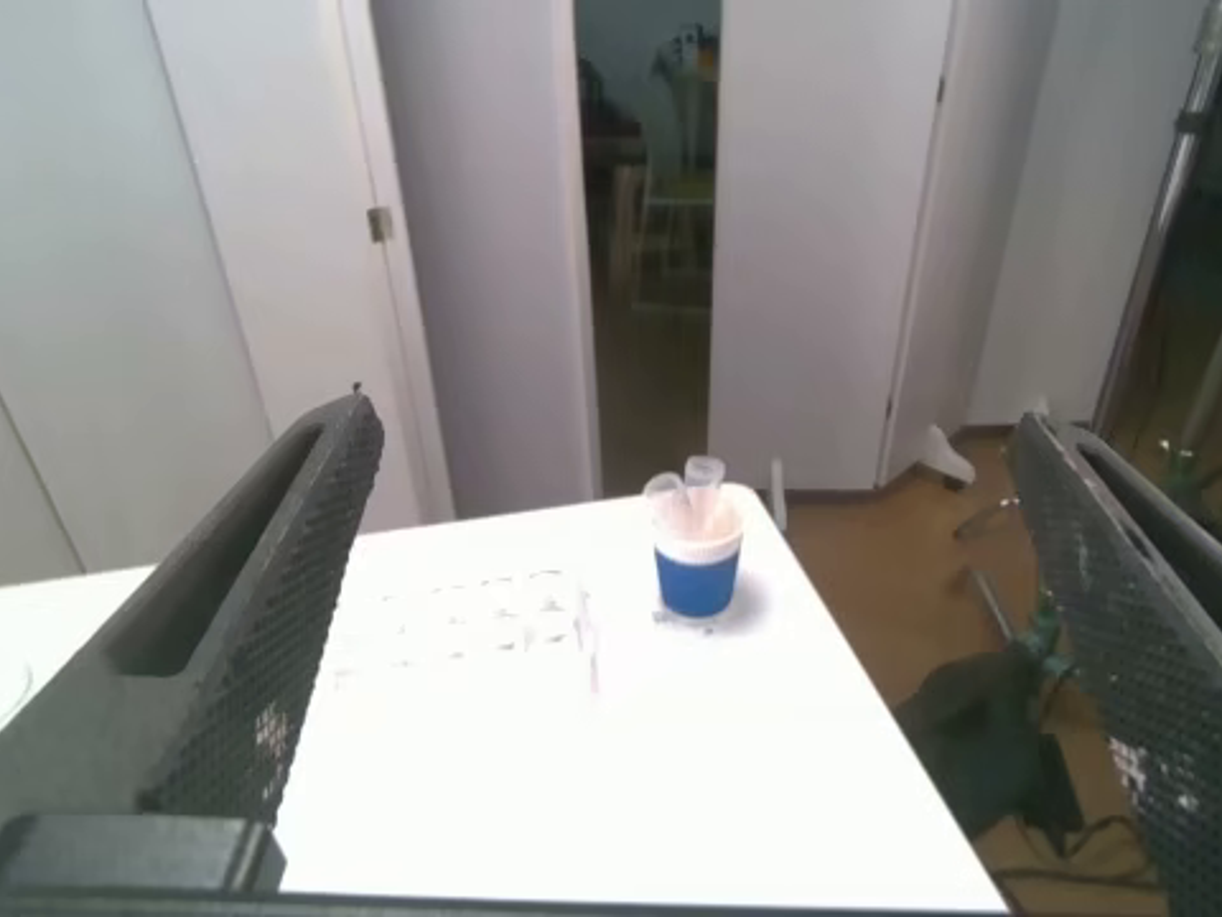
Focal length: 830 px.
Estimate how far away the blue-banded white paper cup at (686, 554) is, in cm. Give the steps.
Actual size ≈ 6.2 cm
Edges: (655, 554), (737, 554)
Size in the image = 737 - 655 = 82 px
Depth = focal length × actual size / size in the image = 830 × 6.2 / 82 = 62.8 cm
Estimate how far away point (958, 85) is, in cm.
145.0
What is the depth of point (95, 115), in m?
1.16
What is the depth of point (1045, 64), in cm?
168.9
